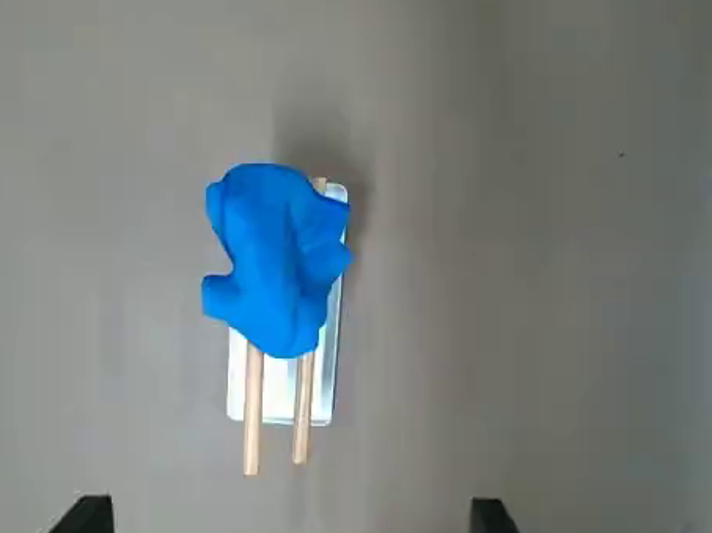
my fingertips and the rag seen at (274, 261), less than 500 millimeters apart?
yes
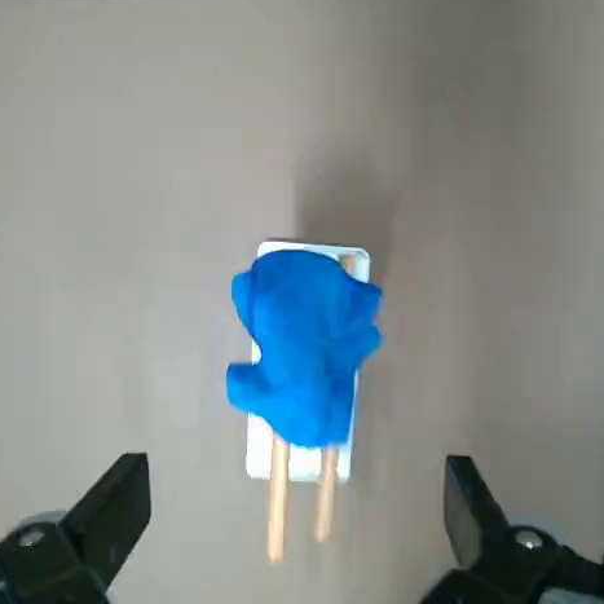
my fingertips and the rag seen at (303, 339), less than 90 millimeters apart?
no
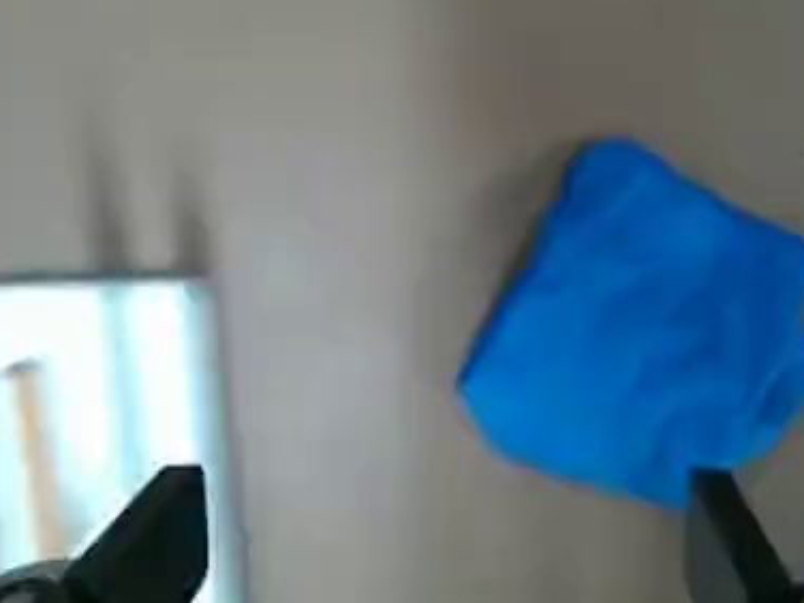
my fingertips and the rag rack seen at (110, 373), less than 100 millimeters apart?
no
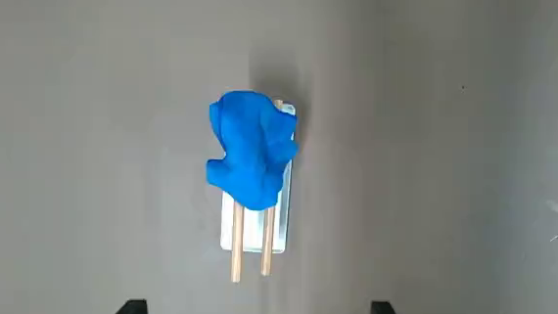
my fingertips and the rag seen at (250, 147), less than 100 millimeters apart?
no
